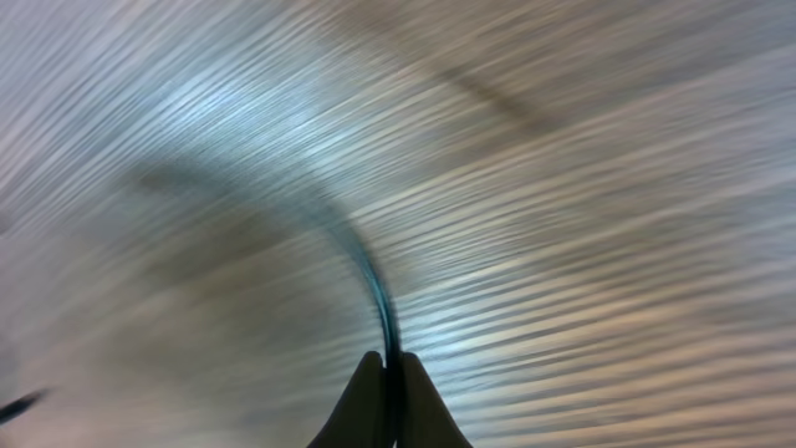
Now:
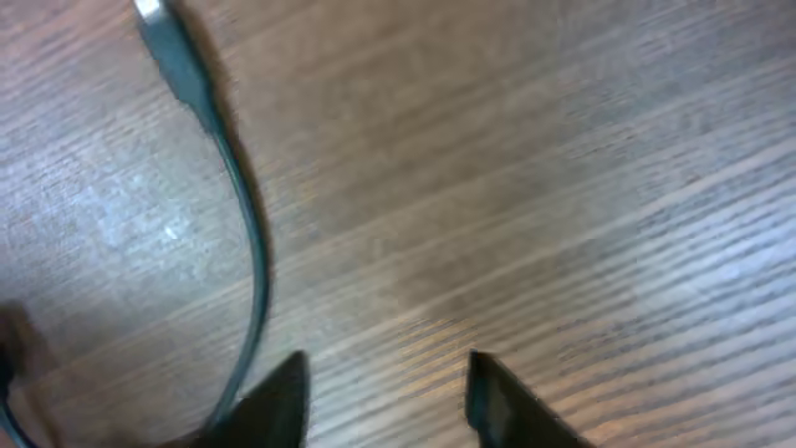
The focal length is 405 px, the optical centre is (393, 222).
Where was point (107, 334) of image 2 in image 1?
[279, 236]
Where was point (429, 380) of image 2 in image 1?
[599, 310]
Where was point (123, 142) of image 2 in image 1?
[293, 44]
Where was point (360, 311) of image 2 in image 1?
[529, 231]
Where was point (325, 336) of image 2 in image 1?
[487, 254]
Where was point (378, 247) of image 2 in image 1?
[560, 160]
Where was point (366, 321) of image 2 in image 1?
[535, 242]
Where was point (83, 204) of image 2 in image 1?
[257, 111]
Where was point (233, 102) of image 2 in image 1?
out of view
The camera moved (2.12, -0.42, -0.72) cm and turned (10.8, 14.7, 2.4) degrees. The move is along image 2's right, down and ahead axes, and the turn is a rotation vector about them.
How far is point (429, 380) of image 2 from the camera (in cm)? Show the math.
In image 1: (599, 310)
Lens distortion: small
Corrected for the turn = (599, 310) rotated by (-10.8, -14.7, -2.4) degrees = (493, 376)
Parallax in x = 493 - 429 = 64 px
Pixels from centre = 493 - 393 = 100 px
Depth = (focal length * move right - pixels from centre * move ahead) / parallax = (405 * 2.12 - 100 * (-0.72)) / 64 = (858.6 - (-72)) / 64 = 930.6 / 64 = 14.5 cm
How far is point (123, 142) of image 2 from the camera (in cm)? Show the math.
In image 1: (293, 44)
Lens distortion: small
Corrected for the turn = (293, 44) rotated by (-10.8, -14.7, -2.4) degrees = (177, 123)
Parallax in x = 177 - 123 = 54 px
Pixels from centre = 177 - 393 = -216 px
Depth = (focal length * move right - pixels from centre * move ahead) / parallax = (405 * 2.12 - (-216) * (-0.72)) / 54 = (858.6 - 155.52) / 54 = 703.08 / 54 = 13.0 cm
